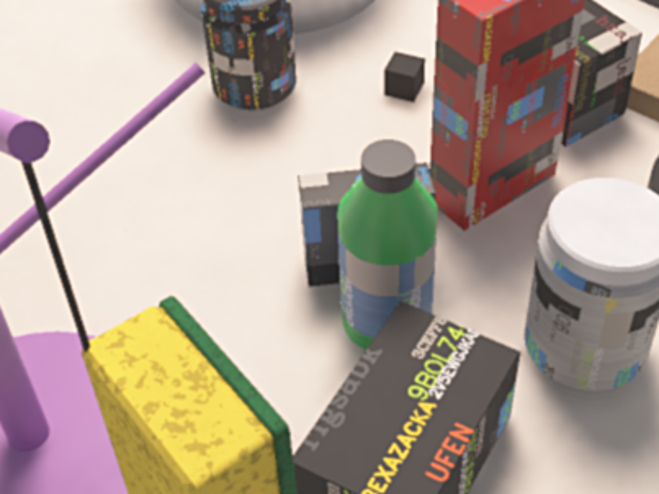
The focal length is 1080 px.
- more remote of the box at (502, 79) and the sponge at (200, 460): the box
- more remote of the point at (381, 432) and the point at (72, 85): the point at (72, 85)
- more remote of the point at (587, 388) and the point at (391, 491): the point at (587, 388)
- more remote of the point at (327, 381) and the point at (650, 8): the point at (650, 8)
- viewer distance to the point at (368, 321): 64.5 cm
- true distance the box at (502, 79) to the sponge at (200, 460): 39.6 cm
